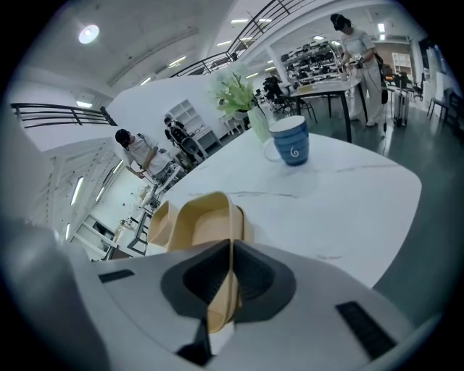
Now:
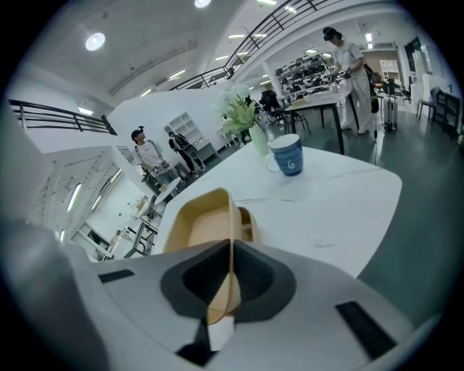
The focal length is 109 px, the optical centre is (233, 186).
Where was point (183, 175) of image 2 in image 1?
[185, 164]
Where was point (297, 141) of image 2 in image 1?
[302, 124]
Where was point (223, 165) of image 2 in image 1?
[221, 153]
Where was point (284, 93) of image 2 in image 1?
[290, 80]
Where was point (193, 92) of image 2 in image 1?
[195, 78]
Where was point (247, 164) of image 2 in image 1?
[246, 152]
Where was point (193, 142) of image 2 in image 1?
[195, 130]
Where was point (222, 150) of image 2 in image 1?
[224, 138]
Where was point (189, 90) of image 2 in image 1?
[190, 77]
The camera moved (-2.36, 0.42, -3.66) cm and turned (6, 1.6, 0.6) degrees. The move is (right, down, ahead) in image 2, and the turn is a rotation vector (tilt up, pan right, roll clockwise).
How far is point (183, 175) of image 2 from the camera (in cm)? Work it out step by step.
In image 1: (185, 164)
Lens distortion: small
Corrected for the turn = (185, 164) rotated by (-6, -1.6, -0.6) degrees = (182, 176)
Disparity in x = 182 − 183 = -1 px, too small to triangulate
Depth by eye ≈ 321.5 cm
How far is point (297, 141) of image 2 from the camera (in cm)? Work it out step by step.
In image 1: (302, 124)
Lens distortion: too large to triangulate
Depth by eye ≈ 21.0 cm
